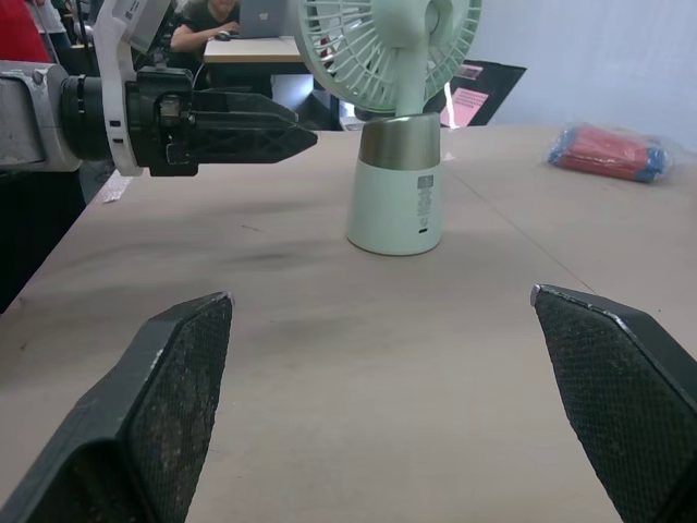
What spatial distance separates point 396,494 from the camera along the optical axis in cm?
16.9

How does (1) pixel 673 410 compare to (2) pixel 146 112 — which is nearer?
(1) pixel 673 410

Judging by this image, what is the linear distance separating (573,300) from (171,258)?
296 mm

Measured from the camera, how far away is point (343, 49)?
269 mm

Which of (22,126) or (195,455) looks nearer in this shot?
(195,455)

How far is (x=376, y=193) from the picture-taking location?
0.308 metres

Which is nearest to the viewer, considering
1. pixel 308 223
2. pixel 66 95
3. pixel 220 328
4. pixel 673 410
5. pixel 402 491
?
pixel 673 410

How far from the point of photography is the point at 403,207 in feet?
1.007

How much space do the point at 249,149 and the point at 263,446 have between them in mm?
159

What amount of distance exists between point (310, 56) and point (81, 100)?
13.4 cm

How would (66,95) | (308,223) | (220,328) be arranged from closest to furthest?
(220,328)
(66,95)
(308,223)

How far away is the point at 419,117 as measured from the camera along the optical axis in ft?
0.931

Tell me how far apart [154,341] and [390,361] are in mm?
172

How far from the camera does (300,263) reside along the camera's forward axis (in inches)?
12.47

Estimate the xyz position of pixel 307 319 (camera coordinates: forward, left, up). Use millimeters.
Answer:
(259, 24, -31)

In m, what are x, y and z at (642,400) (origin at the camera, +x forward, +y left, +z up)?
(0.065, -0.046, -0.020)

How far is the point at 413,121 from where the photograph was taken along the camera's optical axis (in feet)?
0.930

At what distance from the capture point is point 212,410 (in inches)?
3.38

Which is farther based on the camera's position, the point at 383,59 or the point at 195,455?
the point at 383,59

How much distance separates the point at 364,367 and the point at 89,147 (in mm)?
200

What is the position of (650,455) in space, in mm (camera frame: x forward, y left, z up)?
(63, -46, -28)

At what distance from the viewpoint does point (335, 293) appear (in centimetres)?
28.4

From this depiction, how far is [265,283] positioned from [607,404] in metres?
0.242
